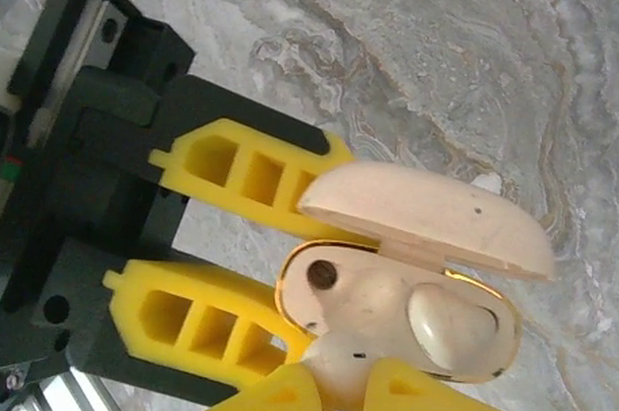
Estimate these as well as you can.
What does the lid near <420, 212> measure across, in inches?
Probably around 0.6 inches.

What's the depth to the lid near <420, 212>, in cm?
It's 9.8 centimetres away.

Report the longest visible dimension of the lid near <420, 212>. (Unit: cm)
4.8 centimetres or so.

